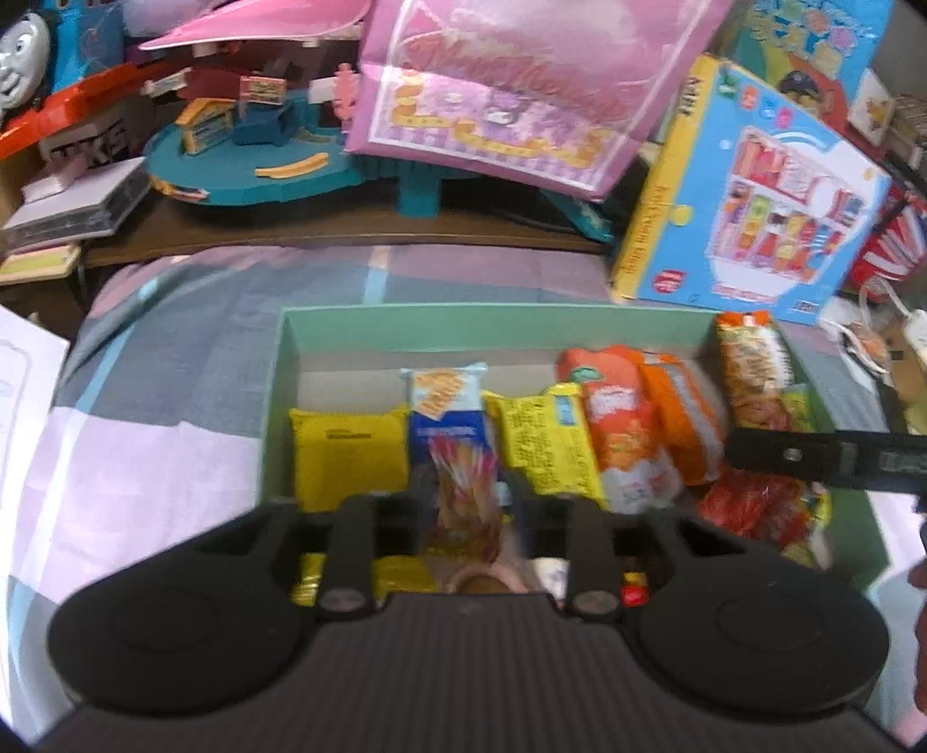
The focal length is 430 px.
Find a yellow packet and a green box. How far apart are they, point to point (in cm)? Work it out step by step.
Yellow packet: at (348, 452), depth ≈ 20.9 cm
Green box: at (464, 329), depth ≈ 25.9 cm
Offset across the image ≈ 8.8 cm
Depth offset = 25.9 − 20.9 = 5.0 cm
Distance = √(offset across the image² + depth offset²) = √(8.8² + 5.0²) = 10.1 cm
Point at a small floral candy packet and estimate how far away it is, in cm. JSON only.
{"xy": [464, 499], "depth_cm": 15.3}
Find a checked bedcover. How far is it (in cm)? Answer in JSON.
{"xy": [145, 464], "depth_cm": 20.2}
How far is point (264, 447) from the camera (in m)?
0.170
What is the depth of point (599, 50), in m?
0.207
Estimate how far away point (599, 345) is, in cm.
29.1
